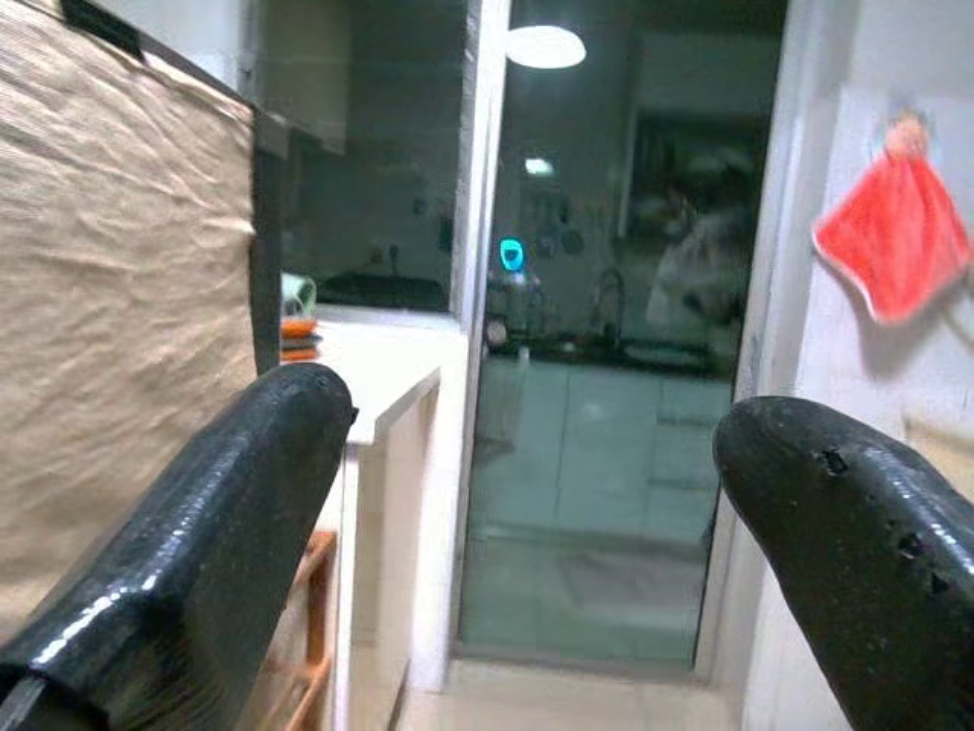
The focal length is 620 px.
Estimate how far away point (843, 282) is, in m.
1.02
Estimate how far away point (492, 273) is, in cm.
122.6
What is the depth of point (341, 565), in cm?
79.7
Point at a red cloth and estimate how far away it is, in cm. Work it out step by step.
Pixel: (895, 229)
Edges: (861, 177), (952, 281)
Size in the image = √((952 − 861)² + (281 − 177)²) = 138 px
Actual size ≈ 21.5 cm
Distance = focal length × actual size / size in the image = 620 × 21.5 / 138 = 96.6 cm
